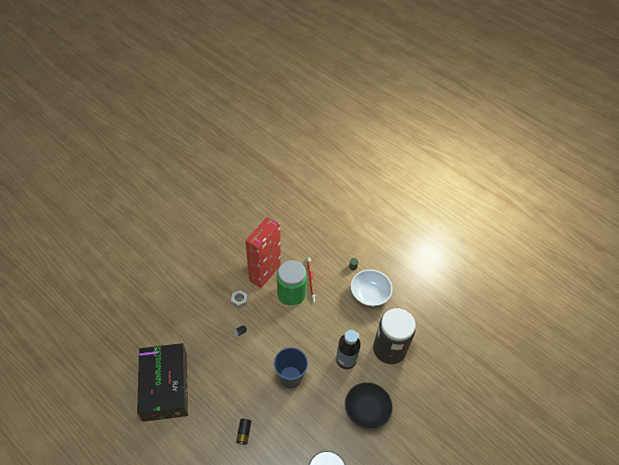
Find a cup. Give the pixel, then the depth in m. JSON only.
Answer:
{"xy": [290, 366], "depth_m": 1.387}

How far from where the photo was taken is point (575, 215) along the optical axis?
169.8cm

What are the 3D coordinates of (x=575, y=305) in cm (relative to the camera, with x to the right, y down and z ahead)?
(69.4, 19.2, 152.0)

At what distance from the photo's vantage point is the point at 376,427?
128.3 centimetres

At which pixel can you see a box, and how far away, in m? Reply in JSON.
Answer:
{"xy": [263, 252], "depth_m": 1.405}

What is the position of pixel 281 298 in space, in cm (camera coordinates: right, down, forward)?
(-7.2, 16.8, 147.0)

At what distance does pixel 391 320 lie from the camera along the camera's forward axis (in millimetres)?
1316

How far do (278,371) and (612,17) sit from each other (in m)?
1.958

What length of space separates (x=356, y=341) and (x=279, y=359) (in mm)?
185

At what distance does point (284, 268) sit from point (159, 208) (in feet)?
1.540

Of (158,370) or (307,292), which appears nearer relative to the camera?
(158,370)

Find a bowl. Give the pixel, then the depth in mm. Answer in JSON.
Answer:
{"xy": [371, 288], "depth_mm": 1524}

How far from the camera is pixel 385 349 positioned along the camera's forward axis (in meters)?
1.346

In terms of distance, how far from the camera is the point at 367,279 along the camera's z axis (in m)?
1.532

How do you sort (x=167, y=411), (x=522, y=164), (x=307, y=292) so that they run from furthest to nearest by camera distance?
(x=522, y=164) > (x=307, y=292) > (x=167, y=411)

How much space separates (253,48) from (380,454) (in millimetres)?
1472

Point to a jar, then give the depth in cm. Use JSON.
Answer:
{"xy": [291, 282], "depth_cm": 139.7}

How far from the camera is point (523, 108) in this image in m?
1.963

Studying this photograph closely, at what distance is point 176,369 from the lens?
4.313 feet

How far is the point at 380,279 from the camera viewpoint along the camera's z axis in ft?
5.006

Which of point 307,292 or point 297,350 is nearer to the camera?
point 297,350
